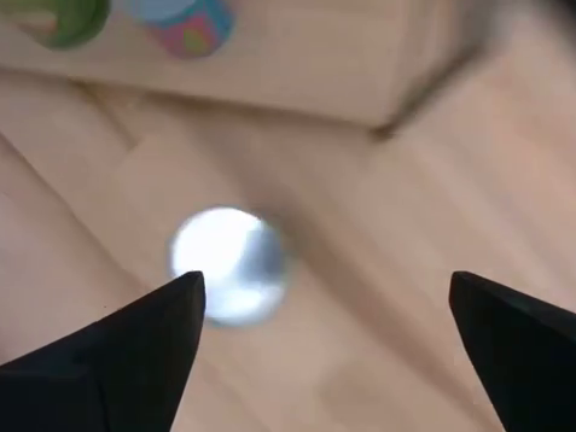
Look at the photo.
Between point x=176, y=75 and point x=10, y=276, what's closest to the camera?
Answer:
point x=176, y=75
What distance is point x=19, y=198 from the camera at in metres? Just the number.
Answer:
0.326
Relative to the camera, is point x=132, y=358 nearer than point x=494, y=289? True or false?
Answer:
True.
Based on this photo, what's the distance between point x=176, y=75 and point x=356, y=145 in metres? Just the number.
Answer:
0.139
